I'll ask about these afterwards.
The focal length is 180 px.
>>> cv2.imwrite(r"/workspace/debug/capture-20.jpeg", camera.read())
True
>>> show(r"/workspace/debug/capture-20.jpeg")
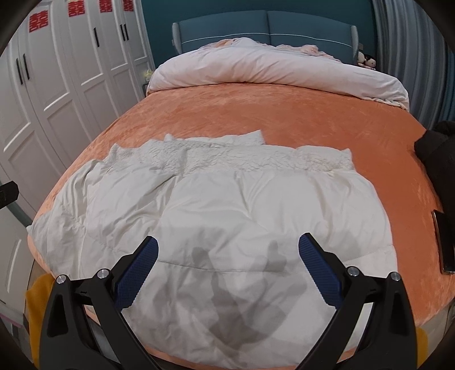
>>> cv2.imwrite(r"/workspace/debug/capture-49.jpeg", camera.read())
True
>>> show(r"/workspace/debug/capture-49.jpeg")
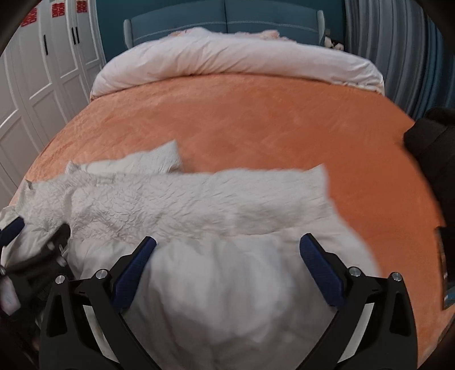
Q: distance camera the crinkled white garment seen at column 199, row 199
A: About 0.130 m from the camera.
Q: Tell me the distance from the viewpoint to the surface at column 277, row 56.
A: 0.556 m.
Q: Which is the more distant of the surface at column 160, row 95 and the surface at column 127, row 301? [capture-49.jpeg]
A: The surface at column 160, row 95 is more distant.
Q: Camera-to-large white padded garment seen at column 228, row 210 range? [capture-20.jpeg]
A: About 0.183 m from the camera.
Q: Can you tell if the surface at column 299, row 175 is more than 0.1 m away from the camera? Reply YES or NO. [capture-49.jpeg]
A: YES
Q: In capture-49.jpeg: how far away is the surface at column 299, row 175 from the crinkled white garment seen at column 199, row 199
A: Looks like 0.083 m.
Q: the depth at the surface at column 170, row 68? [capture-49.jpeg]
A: I'd estimate 0.644 m.
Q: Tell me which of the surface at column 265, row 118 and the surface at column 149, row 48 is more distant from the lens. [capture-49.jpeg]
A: Farther: the surface at column 149, row 48
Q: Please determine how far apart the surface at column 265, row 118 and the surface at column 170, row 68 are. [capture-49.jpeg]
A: ~0.607 m
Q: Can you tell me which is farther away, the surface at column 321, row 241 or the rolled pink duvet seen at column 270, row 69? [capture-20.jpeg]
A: The rolled pink duvet seen at column 270, row 69 is further.
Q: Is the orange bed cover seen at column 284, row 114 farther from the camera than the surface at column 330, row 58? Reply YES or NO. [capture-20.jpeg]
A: NO
